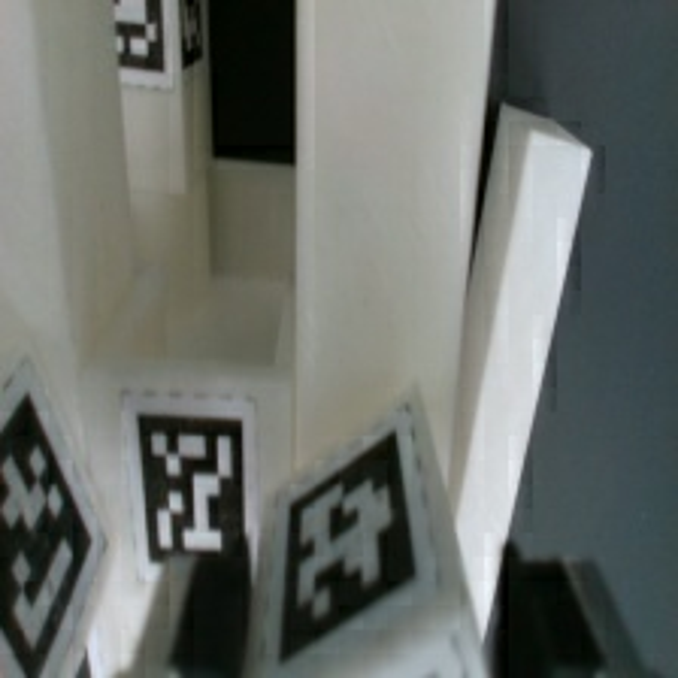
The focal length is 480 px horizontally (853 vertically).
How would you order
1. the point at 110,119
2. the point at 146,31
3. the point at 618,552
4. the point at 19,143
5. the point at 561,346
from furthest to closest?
the point at 618,552 → the point at 561,346 → the point at 146,31 → the point at 110,119 → the point at 19,143

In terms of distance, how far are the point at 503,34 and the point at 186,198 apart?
0.115m

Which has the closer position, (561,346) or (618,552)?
(561,346)

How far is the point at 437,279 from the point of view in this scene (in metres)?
0.086

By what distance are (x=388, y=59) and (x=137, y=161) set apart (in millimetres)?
106

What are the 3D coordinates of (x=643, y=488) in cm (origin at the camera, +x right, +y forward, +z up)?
(13.5, 21.7, -4.0)

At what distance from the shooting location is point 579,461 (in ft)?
0.698

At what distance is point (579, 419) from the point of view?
20.8 centimetres

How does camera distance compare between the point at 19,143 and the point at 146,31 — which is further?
the point at 146,31

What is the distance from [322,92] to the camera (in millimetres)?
77

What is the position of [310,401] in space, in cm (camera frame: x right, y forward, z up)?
(-0.6, 9.2, -0.7)

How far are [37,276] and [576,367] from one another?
19.2cm

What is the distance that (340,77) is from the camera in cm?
7.7

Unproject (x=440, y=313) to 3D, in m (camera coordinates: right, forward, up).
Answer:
(0.018, 0.088, 0.002)

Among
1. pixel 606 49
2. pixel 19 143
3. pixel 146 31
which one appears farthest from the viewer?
pixel 606 49

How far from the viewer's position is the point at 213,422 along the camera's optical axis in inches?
3.70

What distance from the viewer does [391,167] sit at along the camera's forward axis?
0.081 metres

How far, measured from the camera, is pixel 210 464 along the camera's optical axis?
0.316ft

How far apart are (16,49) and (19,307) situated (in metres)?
0.026

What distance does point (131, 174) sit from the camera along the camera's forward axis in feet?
0.503

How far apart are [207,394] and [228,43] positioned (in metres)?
0.101

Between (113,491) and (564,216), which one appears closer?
(113,491)

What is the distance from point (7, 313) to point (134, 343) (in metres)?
0.023
